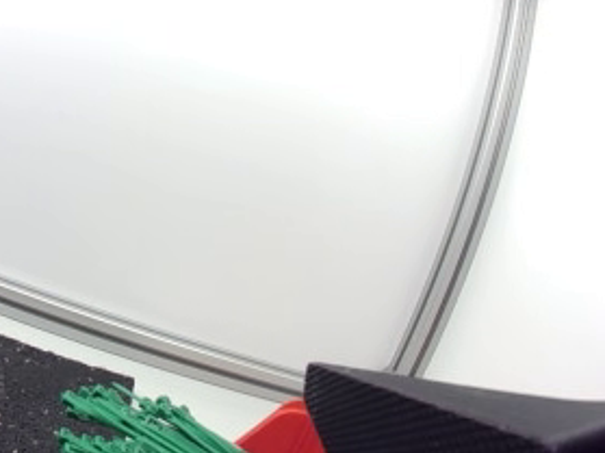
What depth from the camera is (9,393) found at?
353 mm

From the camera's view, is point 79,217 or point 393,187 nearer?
point 79,217

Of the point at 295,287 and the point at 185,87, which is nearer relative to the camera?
the point at 185,87

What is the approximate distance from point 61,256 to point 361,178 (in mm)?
408

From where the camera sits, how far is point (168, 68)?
57.9 centimetres

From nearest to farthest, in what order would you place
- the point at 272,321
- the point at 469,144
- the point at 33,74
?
the point at 33,74, the point at 272,321, the point at 469,144

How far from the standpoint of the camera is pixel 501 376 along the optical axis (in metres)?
0.537

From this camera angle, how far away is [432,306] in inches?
26.83

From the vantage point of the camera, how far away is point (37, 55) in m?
0.531

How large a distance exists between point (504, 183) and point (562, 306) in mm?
222

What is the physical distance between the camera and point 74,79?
0.549m

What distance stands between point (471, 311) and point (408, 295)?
104 millimetres

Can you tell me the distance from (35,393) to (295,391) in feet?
1.169

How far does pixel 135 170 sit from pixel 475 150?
0.475 m

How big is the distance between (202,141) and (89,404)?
412 millimetres

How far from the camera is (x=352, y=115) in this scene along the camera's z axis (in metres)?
0.650

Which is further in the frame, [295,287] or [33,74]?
[295,287]

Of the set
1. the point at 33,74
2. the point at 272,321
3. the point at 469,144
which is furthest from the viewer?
the point at 469,144

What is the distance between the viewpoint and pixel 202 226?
2.026 feet

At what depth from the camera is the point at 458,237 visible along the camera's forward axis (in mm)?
675

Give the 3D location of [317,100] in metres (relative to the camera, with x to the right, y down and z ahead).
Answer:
(0.025, -0.163, 0.635)

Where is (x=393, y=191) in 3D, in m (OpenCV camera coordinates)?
(0.128, -0.048, 0.680)

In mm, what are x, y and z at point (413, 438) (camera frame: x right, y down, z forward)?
(19, 32, 70)
